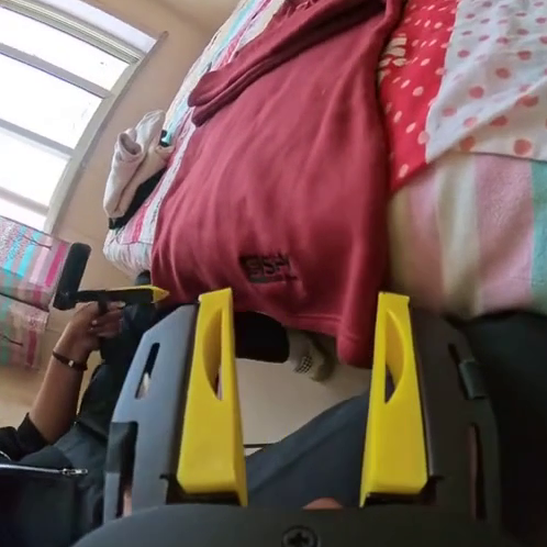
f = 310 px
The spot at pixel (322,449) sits 149 mm from the camera.
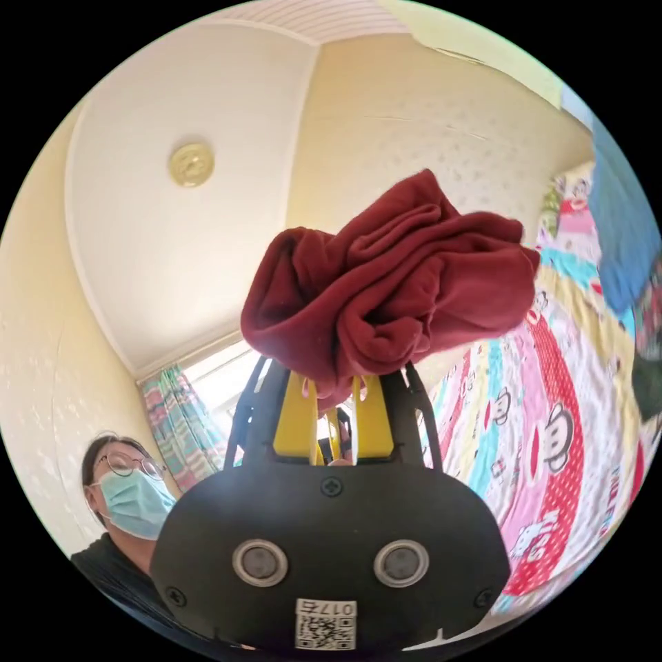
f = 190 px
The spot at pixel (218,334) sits 2710 mm from the camera.
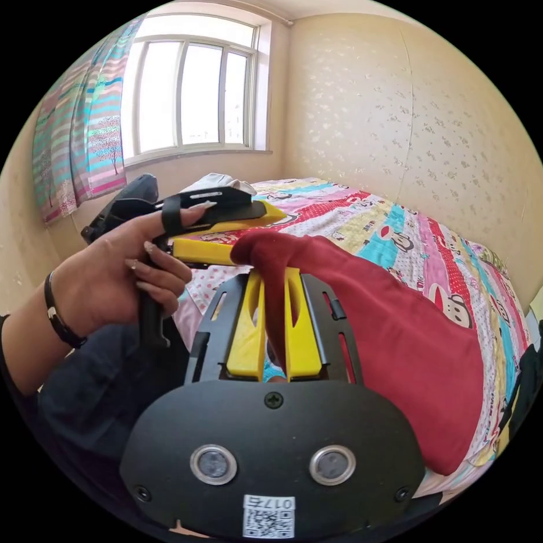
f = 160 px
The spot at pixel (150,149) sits 917 mm from the camera.
